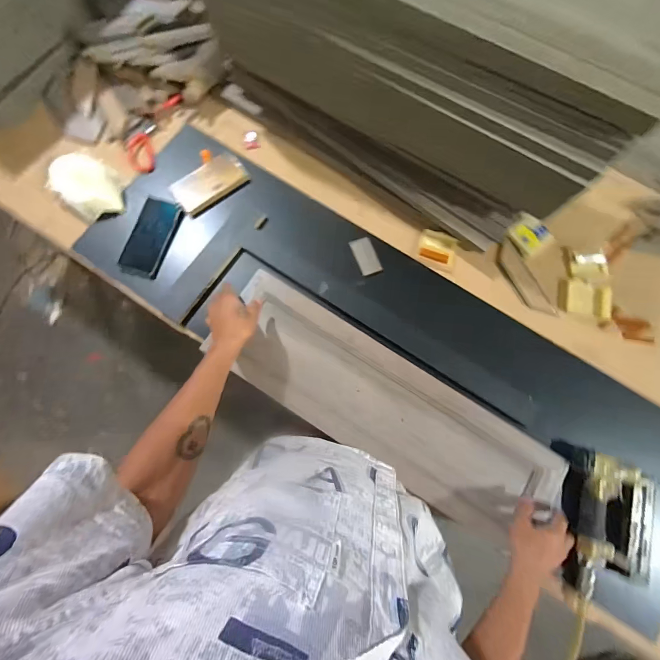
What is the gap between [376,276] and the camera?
69.2 centimetres

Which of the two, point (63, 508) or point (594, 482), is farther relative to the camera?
point (594, 482)

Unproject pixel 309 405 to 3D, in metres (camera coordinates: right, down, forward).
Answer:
(-0.037, 0.140, 0.610)

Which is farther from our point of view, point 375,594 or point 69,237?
point 69,237

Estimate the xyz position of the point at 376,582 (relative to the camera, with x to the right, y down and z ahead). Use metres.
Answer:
(0.033, 0.182, 0.239)

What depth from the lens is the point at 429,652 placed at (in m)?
0.21

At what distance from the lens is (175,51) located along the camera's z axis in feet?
2.25

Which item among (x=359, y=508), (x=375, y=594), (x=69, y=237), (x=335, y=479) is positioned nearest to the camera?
(x=375, y=594)

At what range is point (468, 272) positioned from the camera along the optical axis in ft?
2.27

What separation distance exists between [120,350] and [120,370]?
93 mm

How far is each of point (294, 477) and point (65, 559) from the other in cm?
18.9

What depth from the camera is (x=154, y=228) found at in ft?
2.20

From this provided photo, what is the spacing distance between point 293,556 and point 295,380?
40.3 cm

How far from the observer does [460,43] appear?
1.623ft

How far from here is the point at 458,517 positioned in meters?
0.58

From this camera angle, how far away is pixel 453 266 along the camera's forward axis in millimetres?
688

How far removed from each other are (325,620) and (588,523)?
622 millimetres

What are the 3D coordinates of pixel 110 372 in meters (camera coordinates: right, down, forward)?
(-0.952, 0.186, 1.439)

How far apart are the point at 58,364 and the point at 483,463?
164.5 centimetres

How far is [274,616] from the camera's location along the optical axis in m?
0.18

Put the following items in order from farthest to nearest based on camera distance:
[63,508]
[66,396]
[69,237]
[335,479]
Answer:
1. [66,396]
2. [69,237]
3. [335,479]
4. [63,508]

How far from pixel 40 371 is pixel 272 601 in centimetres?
166.9

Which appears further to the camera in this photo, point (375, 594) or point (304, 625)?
point (375, 594)
